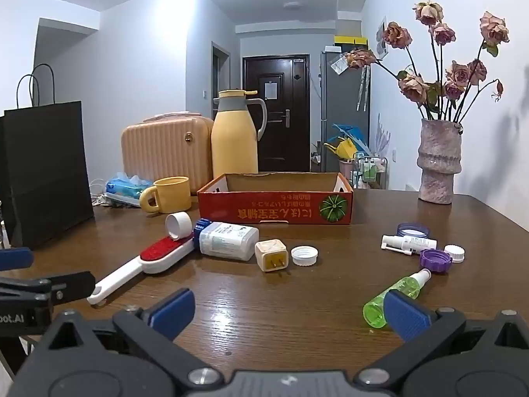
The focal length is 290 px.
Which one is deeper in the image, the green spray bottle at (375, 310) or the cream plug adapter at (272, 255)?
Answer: Between the green spray bottle at (375, 310) and the cream plug adapter at (272, 255), the one that lies farther from the camera is the cream plug adapter.
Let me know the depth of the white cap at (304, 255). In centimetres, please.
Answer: The white cap at (304, 255) lies at roughly 44.3 centimetres from the camera.
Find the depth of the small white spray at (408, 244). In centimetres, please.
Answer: Relative to the camera, the small white spray at (408, 244) sits at a depth of 46.5 centimetres.
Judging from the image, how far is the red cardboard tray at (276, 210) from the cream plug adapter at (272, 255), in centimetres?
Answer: Between the red cardboard tray at (276, 210) and the cream plug adapter at (272, 255), the distance is 19.8 centimetres.
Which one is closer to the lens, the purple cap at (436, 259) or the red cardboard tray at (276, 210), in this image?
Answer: From the camera's viewpoint, the closer of the purple cap at (436, 259) and the red cardboard tray at (276, 210) is the purple cap.
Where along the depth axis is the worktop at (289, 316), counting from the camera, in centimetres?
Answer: The worktop at (289, 316) sits 32.8 centimetres from the camera.
